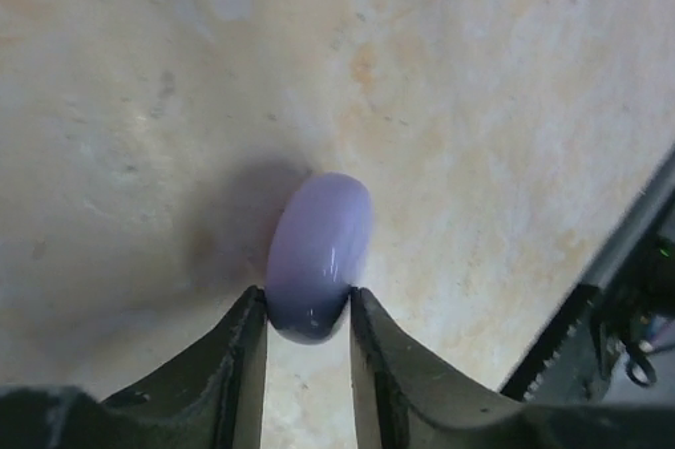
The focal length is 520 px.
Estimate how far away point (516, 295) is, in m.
0.288
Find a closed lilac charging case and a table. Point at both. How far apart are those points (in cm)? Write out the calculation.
Closed lilac charging case: at (318, 257), depth ~ 13.1 cm
Table: at (75, 75), depth ~ 11.2 cm
Offset across the image ~ 6.7 cm
Depth offset = 13.1 - 11.2 = 1.9 cm
Straight-line distance = sqrt(offset across the image**2 + depth offset**2) = sqrt(6.7**2 + 1.9**2) = 7.0 cm
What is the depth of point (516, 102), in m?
0.245
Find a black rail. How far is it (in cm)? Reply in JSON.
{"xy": [552, 342], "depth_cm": 35.3}
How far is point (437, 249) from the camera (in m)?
0.224
